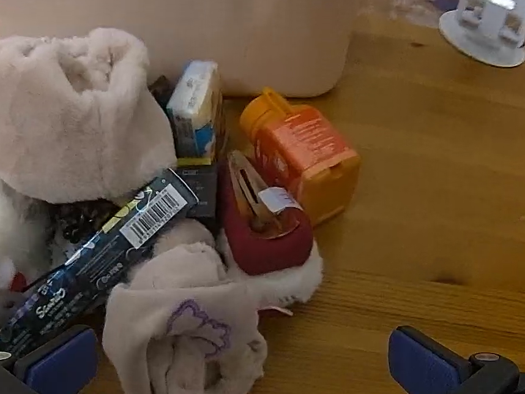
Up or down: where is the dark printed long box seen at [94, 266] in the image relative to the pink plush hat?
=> Down.
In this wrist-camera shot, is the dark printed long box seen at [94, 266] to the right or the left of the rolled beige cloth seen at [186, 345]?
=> Left.
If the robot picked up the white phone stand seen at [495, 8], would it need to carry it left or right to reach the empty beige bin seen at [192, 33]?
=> Left.
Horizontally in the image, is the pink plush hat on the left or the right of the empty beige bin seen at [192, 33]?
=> Left.
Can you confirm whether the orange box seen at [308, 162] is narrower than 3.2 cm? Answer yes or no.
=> No.
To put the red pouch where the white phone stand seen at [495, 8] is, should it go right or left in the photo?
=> Right.
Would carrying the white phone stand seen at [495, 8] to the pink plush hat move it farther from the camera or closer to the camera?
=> Closer.
